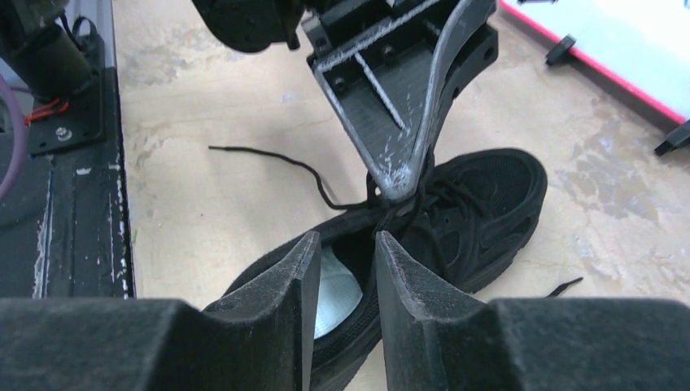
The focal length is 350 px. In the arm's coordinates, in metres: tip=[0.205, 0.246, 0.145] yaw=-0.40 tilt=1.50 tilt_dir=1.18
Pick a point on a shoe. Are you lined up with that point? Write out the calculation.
Shoe: pixel (463, 227)
Where the gripper would land if lowered straight down: (352, 298)
Error right in the image ~ 0.069 m
Error up in the image ~ 0.038 m
Image right, in the arm's axes = (cos(yaw), sin(yaw)) = (cos(-0.40), sin(-0.40)) = (0.921, -0.389)
Image up, in the arm's axes = (-sin(yaw), cos(yaw)) = (0.389, 0.921)
Move = error right * image right + error up * image up = 0.069 * (0.921, -0.389) + 0.038 * (0.389, 0.921) = (0.078, 0.008) m
Target = tip + move = (0.205, 0.246) + (0.078, 0.008) = (0.283, 0.254) m
Length of the move = sqrt(0.078**2 + 0.008**2) = 0.078 m
Lined up (within 0.02 m)? 0.078 >= 0.02, so no
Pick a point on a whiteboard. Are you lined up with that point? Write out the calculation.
Whiteboard: pixel (631, 32)
Where the gripper would land if lowered straight down: (352, 298)
Error right in the image ~ 0.291 m
Error up in the image ~ 0.279 m
Image right, in the arm's axes = (cos(yaw), sin(yaw)) = (cos(-0.40), sin(-0.40)) = (0.921, -0.389)
Image up, in the arm's axes = (-sin(yaw), cos(yaw)) = (0.389, 0.921)
Move = error right * image right + error up * image up = 0.291 * (0.921, -0.389) + 0.279 * (0.389, 0.921) = (0.377, 0.144) m
Target = tip + move = (0.205, 0.246) + (0.377, 0.144) = (0.582, 0.390) m
Length of the move = sqrt(0.377**2 + 0.144**2) = 0.404 m
Lined up (within 0.02 m)? 0.404 >= 0.02, so no
